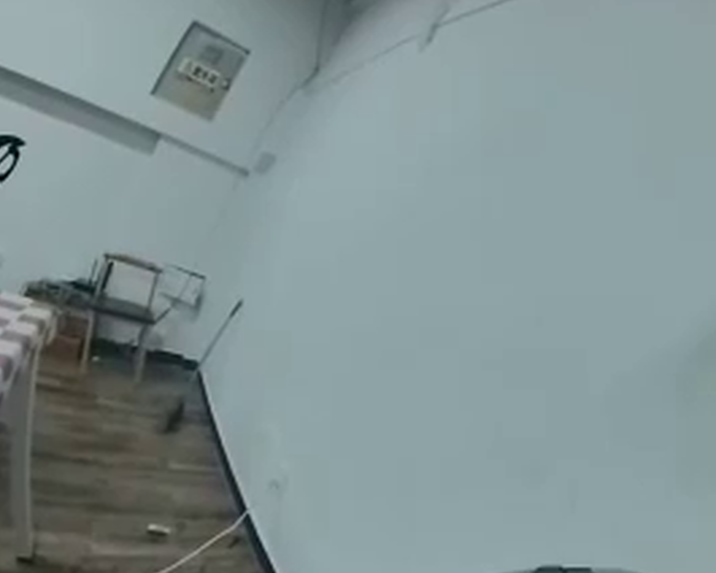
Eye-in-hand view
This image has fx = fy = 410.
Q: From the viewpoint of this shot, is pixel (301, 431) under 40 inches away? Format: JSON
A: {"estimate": false}
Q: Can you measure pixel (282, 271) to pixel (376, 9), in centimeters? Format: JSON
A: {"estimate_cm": 184.6}
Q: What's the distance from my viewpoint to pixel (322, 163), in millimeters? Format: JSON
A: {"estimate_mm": 2050}
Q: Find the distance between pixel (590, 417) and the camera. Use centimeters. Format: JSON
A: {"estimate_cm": 52.0}
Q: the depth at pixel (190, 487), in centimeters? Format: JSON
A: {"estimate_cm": 177.1}
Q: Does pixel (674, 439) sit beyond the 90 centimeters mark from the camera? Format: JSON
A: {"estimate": false}
